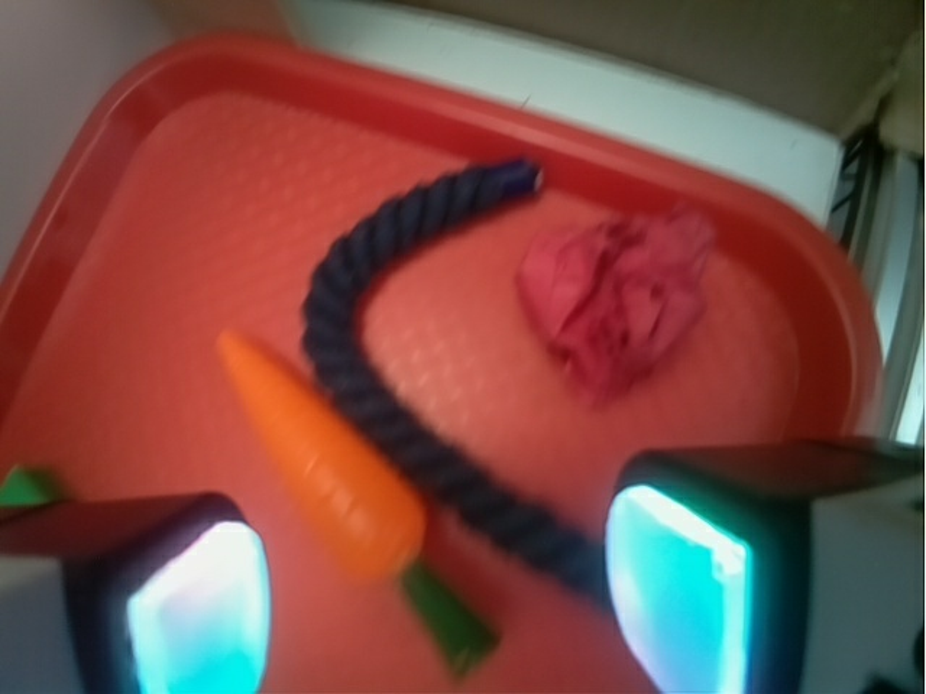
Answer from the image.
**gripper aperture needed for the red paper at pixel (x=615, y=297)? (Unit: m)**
0.050

